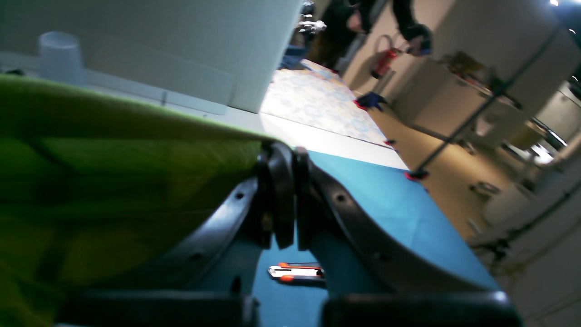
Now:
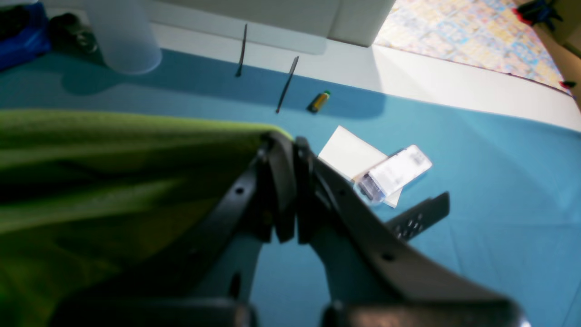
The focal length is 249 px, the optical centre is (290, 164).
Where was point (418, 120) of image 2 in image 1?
hidden
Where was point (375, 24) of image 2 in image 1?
[259, 99]
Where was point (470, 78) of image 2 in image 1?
[325, 137]
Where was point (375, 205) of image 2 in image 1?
hidden
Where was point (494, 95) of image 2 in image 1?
[341, 147]
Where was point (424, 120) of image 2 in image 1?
hidden
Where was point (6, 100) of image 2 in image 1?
out of view
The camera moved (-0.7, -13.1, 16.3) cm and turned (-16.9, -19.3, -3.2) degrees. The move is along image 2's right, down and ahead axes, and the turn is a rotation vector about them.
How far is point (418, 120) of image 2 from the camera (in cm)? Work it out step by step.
In image 1: hidden, so can't triangulate
Depth ~ 47.8 cm
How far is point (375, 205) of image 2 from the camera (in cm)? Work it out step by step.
In image 1: hidden, so can't triangulate
Depth ~ 35.9 cm
